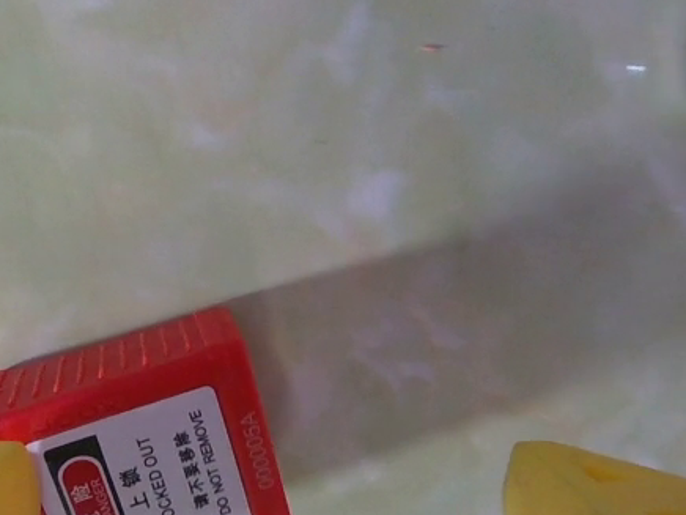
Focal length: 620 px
Question: Estimate how far the white label at (140, 484) sits to the left or right of the gripper tips.
Answer: 0.019 metres left or so.

Question: Give the up/down error between the gripper's forward axis and the white label at (140, 484), measured in the wrist camera view.
Answer: Moving 0.008 metres down aligns it.

Question: Estimate the distance from the camera to the white label at (140, 484).
Answer: Its depth is about 0.097 metres.

